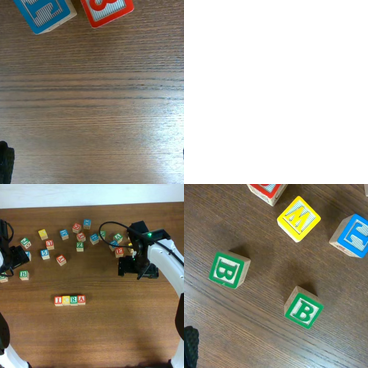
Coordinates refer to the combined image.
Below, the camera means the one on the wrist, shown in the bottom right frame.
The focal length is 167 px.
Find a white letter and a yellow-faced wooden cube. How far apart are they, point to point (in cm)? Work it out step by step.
White letter: pixel (355, 235), depth ≈ 15.2 cm
Yellow-faced wooden cube: pixel (298, 218), depth ≈ 15.3 cm
Offset across the image ≈ 5.4 cm
Depth offset = 15.3 - 15.2 = 0.1 cm
Straight-line distance = sqrt(offset across the image^2 + depth offset^2) = sqrt(5.4^2 + 0.1^2) = 5.4 cm
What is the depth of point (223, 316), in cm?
20.5
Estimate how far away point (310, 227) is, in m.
0.154
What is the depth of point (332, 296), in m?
0.195
